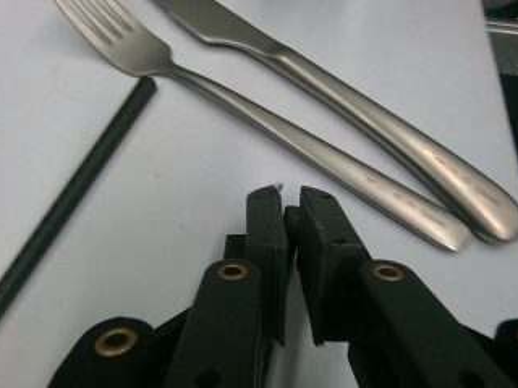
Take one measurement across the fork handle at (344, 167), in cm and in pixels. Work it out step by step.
True size ≈ 12.5 cm
Edge pixels: (184, 67), (465, 243)
Apparent size = √((465 − 184)² + (243 − 67)²) = 332 px
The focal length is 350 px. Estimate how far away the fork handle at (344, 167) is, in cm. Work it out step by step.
Distance from the camera = focal length × true size / apparent size = 350 × 12.5 / 332 = 13.2 cm
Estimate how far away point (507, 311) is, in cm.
10.7
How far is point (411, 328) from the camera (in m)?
0.051
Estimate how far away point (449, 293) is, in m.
0.110
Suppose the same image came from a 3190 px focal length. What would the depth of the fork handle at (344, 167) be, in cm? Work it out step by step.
Distance from the camera = focal length × true size / apparent size = 3190 × 12.5 / 332 = 120.1 cm
